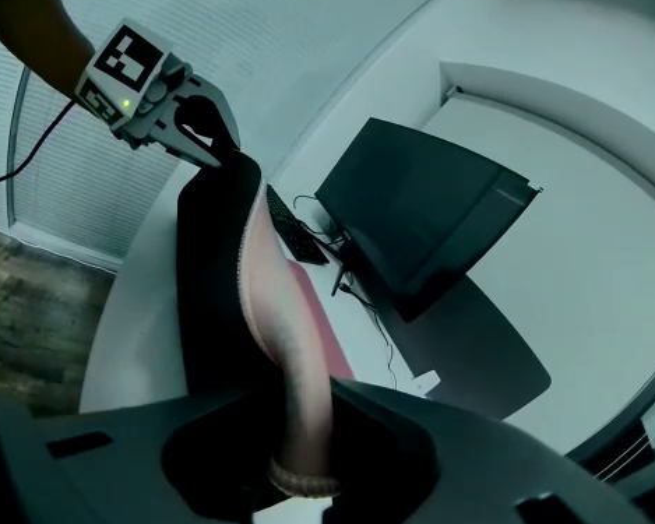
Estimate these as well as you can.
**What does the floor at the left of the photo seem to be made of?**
It seems to be wood or wood-look planks.

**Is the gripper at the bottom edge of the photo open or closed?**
It looks open, with the pink and black mat passing between its dark jaws.

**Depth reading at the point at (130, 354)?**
131 millimetres

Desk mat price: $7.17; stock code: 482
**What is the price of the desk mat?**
$7.17

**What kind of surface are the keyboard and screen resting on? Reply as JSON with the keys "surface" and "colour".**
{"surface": "desk", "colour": "white"}

